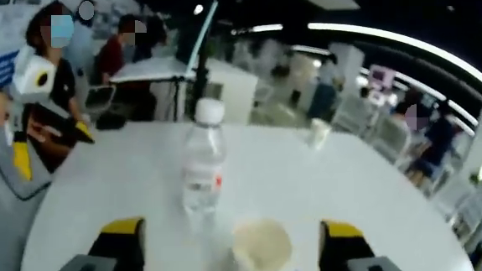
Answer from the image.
- width (the bottle): 49 mm
- the bottle camera depth: 205 mm
